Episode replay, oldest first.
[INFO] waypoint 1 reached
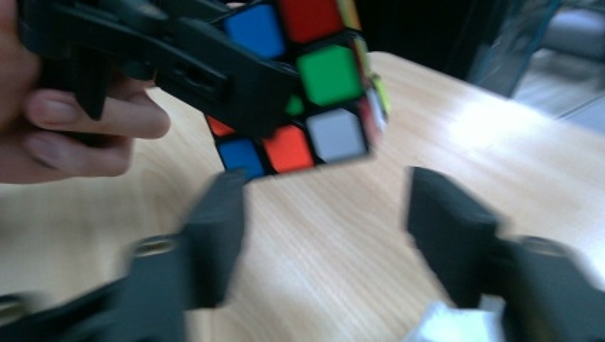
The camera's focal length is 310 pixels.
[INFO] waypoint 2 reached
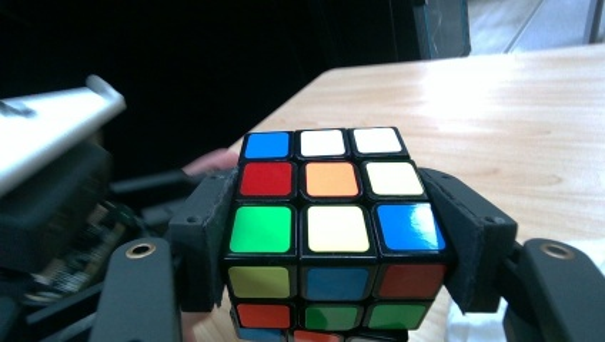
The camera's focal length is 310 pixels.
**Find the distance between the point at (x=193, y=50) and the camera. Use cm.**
99.4 centimeters.

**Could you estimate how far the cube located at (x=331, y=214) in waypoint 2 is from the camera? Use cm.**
8.4 centimeters.

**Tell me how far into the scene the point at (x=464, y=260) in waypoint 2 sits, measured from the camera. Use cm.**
7.3 centimeters.

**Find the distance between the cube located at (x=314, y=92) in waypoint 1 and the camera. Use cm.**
7.8 centimeters.

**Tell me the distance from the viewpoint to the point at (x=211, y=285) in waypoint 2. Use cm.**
7.2 centimeters.

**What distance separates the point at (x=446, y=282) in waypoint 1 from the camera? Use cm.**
9.4 centimeters.

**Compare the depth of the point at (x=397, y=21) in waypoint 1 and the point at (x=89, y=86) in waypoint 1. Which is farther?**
The point at (x=397, y=21) in waypoint 1.

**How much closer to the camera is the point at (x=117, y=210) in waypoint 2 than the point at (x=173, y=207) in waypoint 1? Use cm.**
9.6 centimeters.

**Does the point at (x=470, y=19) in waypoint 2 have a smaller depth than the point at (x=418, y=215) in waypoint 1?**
No.

